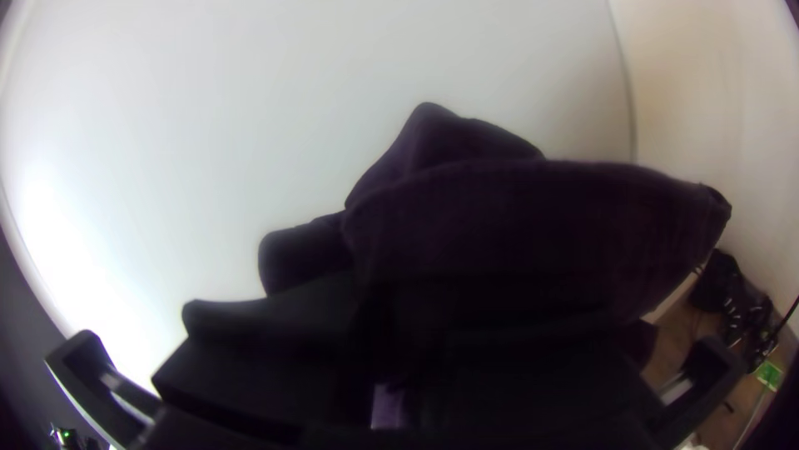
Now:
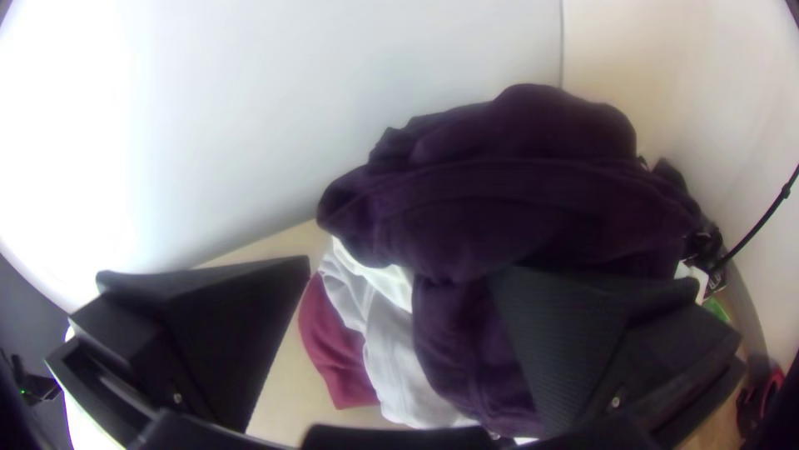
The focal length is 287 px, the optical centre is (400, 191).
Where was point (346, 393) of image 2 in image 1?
out of view
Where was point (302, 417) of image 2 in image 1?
out of view
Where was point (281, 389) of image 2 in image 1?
out of view
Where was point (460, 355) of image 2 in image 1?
moved
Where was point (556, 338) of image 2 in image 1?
on the gripper
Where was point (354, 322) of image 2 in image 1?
out of view
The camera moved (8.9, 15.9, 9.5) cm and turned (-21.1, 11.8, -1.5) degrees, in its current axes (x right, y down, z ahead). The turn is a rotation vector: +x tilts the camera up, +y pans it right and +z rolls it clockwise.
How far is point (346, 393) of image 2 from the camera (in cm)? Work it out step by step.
Same point in image 1: out of view, so can't triangulate
Estimated depth ≈ 23.0 cm
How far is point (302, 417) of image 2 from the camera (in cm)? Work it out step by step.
Same point in image 1: out of view, so can't triangulate
Estimated depth ≈ 23.3 cm
